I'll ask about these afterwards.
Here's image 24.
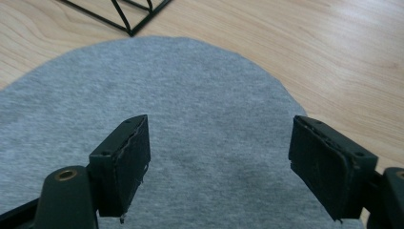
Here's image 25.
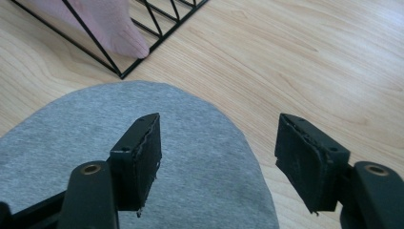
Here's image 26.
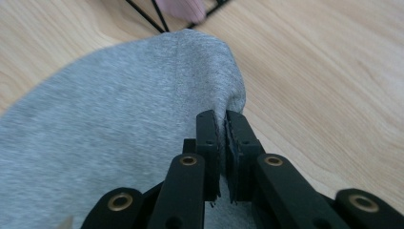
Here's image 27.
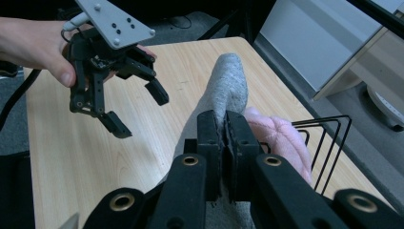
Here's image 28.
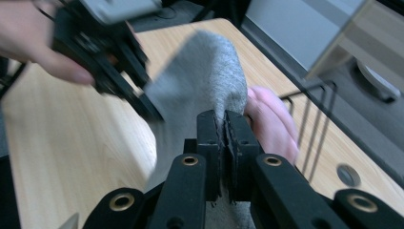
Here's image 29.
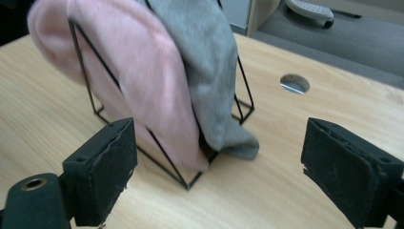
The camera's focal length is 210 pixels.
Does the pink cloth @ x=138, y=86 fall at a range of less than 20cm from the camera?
Yes

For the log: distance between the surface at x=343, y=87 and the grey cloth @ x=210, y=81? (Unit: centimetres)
28.9

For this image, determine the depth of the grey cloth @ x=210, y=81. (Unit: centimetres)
18.1

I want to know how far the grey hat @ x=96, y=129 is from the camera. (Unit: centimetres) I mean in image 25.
17.8

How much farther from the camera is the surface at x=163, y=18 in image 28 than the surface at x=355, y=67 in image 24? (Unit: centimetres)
146.6

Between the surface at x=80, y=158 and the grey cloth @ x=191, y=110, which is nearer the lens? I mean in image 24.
surface at x=80, y=158

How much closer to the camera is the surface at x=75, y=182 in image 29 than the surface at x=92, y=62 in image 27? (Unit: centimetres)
17.7

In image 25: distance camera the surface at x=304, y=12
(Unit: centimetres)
26.3

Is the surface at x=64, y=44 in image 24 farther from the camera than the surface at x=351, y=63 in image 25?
No

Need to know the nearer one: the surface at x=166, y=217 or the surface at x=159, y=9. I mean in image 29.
surface at x=159, y=9

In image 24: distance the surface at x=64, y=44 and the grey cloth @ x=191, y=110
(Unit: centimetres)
11.9

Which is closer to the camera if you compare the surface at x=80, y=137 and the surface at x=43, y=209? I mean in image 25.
surface at x=43, y=209

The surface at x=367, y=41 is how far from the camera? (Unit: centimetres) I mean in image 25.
25.0

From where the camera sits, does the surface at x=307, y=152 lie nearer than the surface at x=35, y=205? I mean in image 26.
No

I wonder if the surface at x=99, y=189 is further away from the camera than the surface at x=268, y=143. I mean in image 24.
No

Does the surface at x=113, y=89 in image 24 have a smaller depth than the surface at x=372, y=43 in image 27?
Yes

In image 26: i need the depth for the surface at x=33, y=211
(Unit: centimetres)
11.9

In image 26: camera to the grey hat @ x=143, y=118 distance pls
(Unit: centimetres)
15.8

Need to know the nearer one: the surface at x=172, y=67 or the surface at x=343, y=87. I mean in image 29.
surface at x=172, y=67

